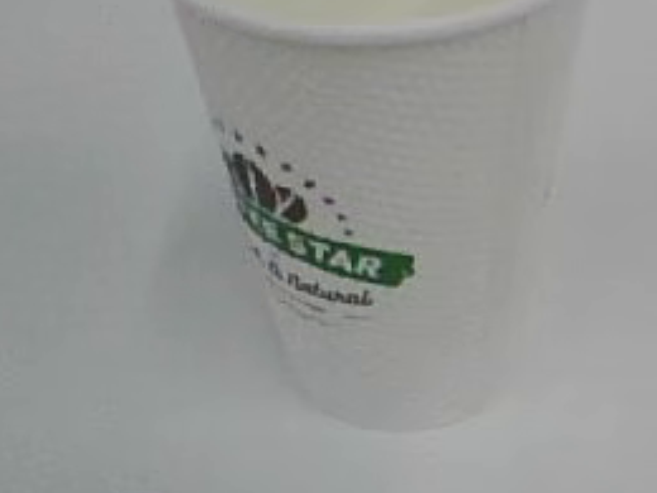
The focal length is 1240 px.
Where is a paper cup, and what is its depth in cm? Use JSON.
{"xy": [380, 122], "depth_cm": 22.0}
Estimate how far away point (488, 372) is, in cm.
28.9
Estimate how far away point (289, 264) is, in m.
0.256
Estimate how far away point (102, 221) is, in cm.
34.6
